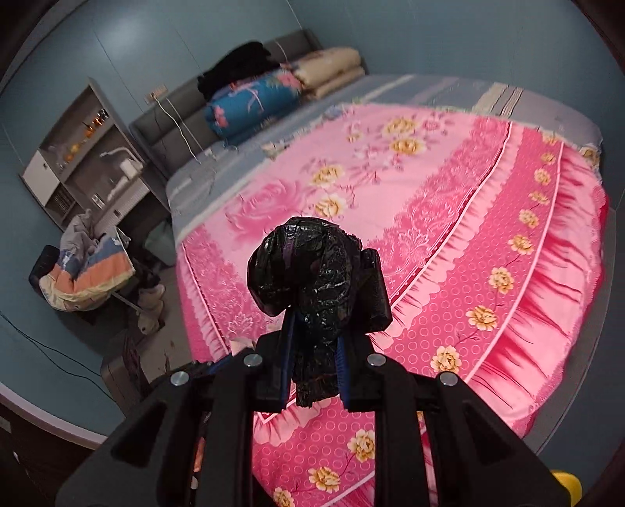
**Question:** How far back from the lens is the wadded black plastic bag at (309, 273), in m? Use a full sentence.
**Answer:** The estimated depth of the wadded black plastic bag at (309, 273) from the camera is 0.117m.

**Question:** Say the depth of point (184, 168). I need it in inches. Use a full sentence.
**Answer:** Point (184, 168) sits 62.0in from the camera.

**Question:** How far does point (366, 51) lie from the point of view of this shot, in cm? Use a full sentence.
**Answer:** The distance from the camera to point (366, 51) is 138.7cm.

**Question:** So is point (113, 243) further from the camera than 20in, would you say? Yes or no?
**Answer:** Yes

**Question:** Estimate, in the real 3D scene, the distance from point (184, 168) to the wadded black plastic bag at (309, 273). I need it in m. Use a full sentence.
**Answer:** Between point (184, 168) and the wadded black plastic bag at (309, 273), the distance is 1.885m.

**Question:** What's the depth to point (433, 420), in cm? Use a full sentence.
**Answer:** The camera is separated from point (433, 420) by 6.0cm.

